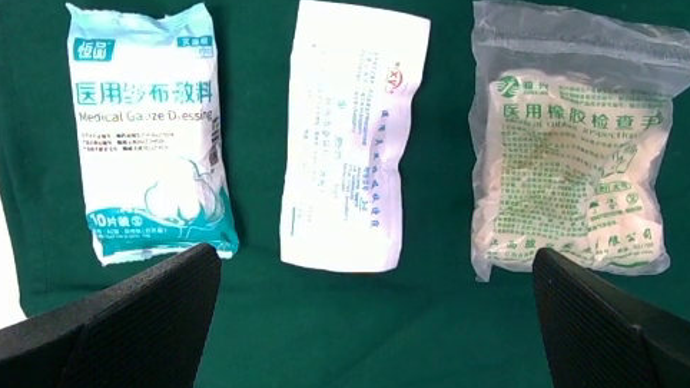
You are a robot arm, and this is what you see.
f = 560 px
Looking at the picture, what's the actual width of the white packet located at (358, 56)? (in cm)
4.9
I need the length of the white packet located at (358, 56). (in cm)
11.4
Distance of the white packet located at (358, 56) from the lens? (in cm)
22.4
